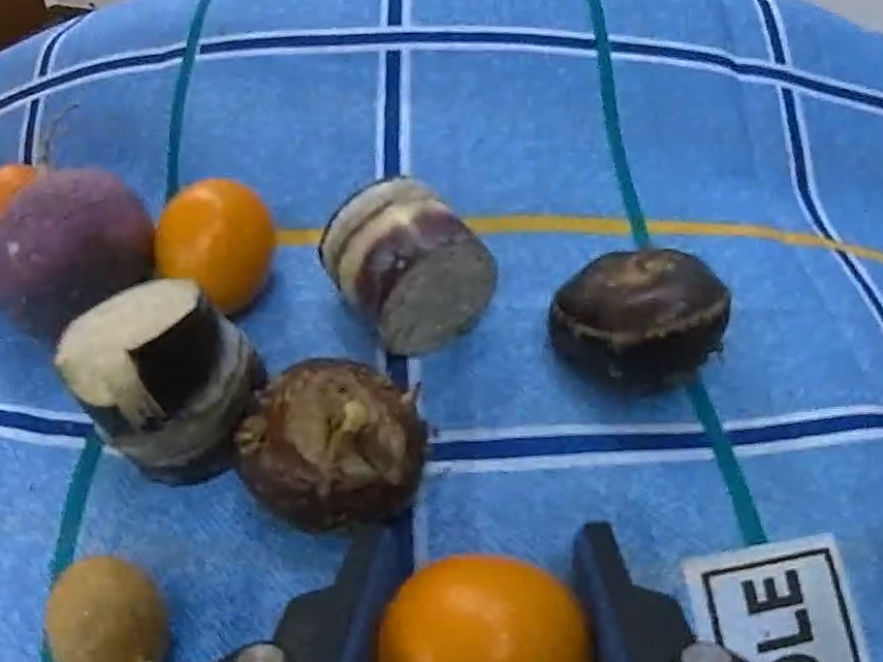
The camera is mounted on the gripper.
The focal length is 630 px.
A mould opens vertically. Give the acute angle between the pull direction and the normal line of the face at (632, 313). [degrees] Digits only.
19
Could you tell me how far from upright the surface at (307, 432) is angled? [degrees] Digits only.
75
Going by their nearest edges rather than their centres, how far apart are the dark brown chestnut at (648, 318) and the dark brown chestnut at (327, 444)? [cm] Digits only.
4.1
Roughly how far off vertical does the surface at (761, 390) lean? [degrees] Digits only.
90
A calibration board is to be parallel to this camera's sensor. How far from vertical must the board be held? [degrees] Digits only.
46
